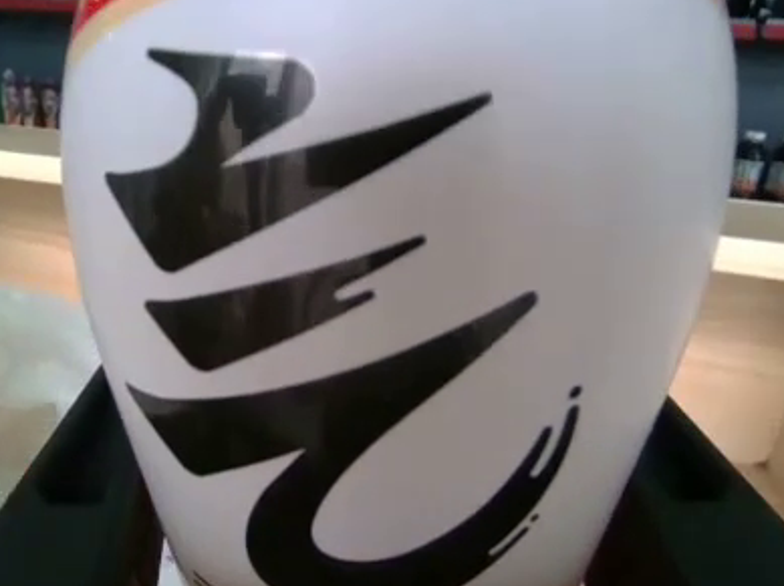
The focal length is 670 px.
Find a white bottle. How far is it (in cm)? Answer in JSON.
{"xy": [398, 178], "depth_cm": 5.3}
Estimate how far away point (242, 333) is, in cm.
6.1
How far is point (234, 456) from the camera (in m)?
0.07
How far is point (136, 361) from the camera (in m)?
0.07
